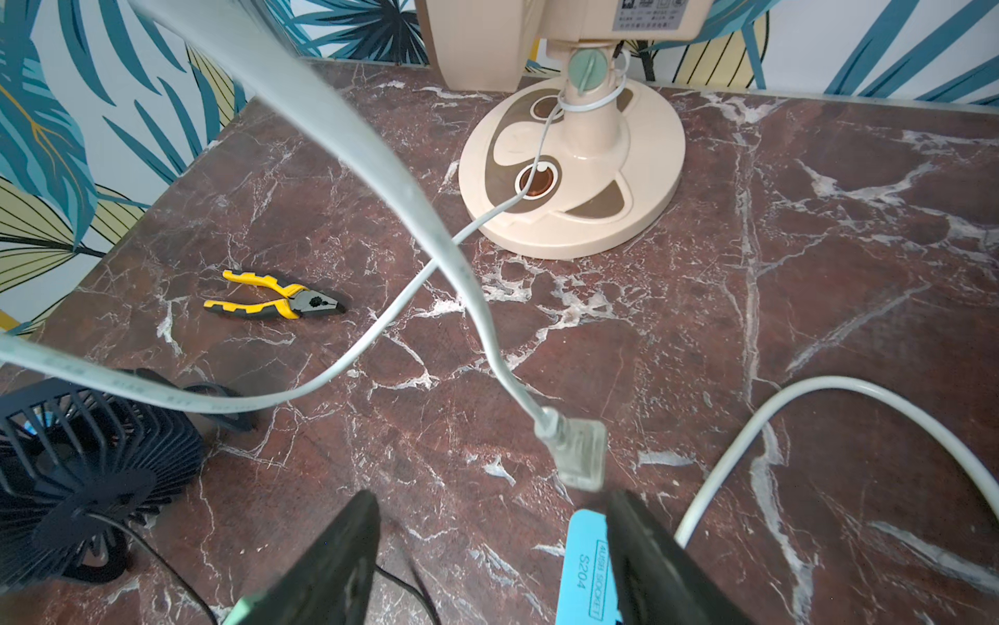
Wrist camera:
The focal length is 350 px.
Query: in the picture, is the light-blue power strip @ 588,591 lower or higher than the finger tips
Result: Lower.
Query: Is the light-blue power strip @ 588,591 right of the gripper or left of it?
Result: Right.
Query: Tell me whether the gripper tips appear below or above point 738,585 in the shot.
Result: Above.
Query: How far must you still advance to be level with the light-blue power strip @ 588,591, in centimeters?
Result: About 4.4 cm.
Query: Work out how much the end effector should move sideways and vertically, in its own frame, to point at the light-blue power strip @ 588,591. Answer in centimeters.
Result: Right 5.2 cm, down 12.6 cm.
